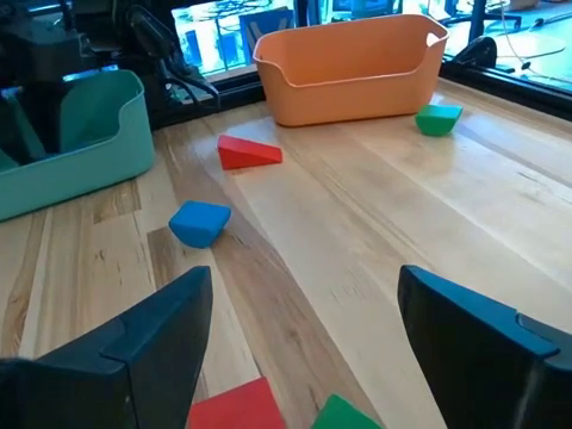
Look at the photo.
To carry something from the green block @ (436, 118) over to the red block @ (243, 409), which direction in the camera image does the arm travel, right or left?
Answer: left
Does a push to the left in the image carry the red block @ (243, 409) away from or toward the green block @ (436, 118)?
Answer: away from
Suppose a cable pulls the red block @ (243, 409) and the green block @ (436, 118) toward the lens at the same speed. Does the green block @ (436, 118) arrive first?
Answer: no
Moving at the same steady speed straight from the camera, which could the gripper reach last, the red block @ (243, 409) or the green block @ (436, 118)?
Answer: the green block
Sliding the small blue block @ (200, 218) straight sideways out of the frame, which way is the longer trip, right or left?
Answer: right
